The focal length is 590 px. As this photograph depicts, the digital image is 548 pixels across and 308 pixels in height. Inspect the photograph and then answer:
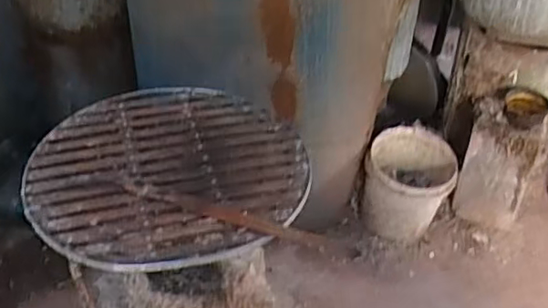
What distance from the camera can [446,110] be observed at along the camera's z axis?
2.253 m

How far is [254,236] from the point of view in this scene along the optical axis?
73.5 cm

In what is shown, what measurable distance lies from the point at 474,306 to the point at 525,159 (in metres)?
0.481

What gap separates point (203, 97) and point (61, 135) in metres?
0.238

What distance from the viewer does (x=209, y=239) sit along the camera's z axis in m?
0.733

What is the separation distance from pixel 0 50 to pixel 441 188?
1.572 metres

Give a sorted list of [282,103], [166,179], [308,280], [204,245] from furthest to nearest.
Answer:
[308,280]
[282,103]
[166,179]
[204,245]

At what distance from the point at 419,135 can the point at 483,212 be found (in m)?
0.337

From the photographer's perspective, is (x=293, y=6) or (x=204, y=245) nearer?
(x=204, y=245)

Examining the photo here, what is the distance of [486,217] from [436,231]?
171 millimetres

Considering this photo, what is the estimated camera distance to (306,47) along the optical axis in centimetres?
157.6

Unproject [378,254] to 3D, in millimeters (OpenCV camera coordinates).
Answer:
(336, 323, 1909)

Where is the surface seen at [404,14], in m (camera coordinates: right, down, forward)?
(0.424, -0.456, 1.946)

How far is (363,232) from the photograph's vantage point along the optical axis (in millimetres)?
1989

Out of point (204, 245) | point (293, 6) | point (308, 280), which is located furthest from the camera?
point (308, 280)

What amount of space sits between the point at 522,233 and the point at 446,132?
459 mm

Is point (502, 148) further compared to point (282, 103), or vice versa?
point (502, 148)

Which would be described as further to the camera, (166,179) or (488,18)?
(488,18)

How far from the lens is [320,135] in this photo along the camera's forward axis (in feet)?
5.707

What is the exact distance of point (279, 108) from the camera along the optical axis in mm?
1663

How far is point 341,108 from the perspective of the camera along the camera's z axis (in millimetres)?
1733

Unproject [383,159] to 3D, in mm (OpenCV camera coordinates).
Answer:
(375, 20, 2045)

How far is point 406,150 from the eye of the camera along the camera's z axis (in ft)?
6.620
